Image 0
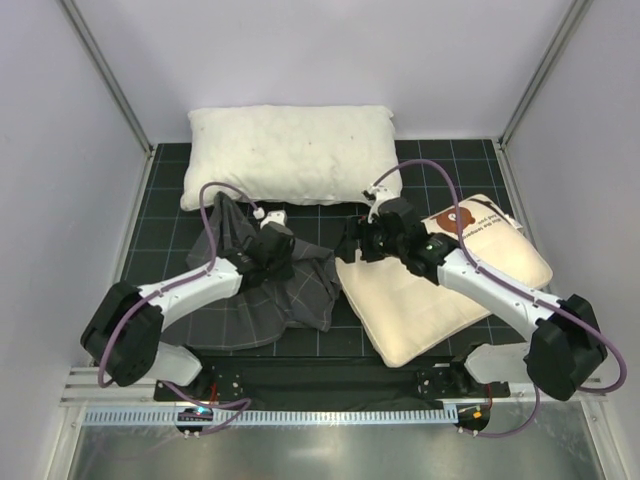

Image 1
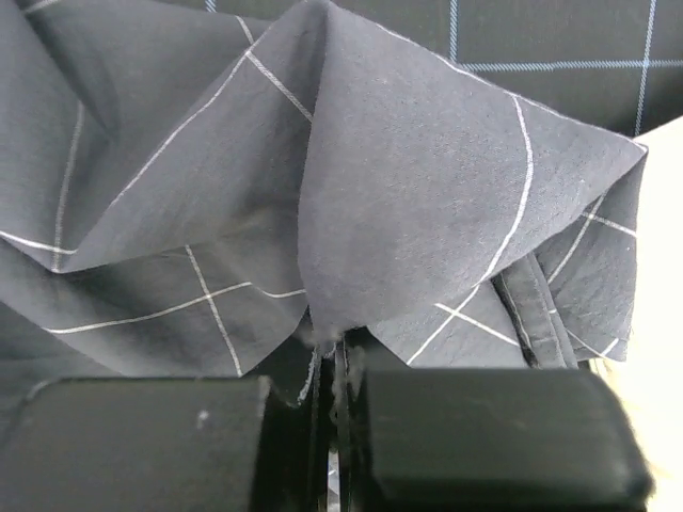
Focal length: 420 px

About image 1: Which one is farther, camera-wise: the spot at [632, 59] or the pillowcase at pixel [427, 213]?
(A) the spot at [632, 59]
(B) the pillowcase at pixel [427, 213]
A
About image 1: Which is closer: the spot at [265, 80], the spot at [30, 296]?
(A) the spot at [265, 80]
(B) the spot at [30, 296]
A
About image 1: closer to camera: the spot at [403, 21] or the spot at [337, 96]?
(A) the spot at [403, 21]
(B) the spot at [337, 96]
B
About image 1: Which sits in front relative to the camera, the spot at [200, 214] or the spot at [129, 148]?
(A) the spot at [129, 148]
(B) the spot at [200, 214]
B
